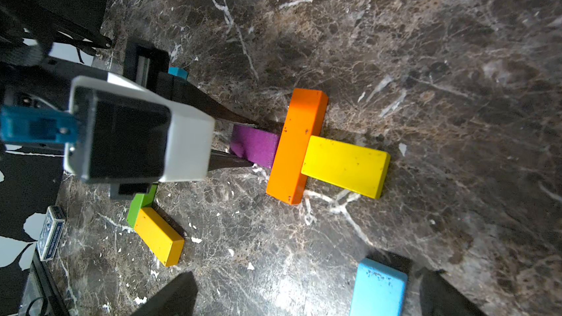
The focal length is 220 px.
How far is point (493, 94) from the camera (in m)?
0.13
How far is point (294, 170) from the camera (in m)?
0.18
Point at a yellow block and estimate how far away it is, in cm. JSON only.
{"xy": [349, 165], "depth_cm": 15.7}
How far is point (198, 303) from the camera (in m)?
0.24
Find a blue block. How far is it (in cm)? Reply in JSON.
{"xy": [381, 282], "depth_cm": 13.6}
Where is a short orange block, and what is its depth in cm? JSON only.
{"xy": [309, 101], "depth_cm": 18.2}
